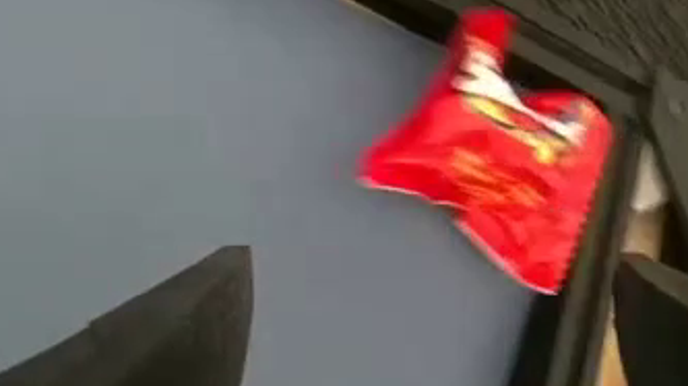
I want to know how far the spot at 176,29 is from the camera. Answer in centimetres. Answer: about 18.8 centimetres
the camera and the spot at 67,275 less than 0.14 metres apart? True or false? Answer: false
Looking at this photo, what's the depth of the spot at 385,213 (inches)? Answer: about 8.2 inches
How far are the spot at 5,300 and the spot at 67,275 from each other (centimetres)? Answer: about 1.5 centimetres
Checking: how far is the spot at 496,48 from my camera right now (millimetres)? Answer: about 194 millimetres
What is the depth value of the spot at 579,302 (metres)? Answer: about 0.213 metres
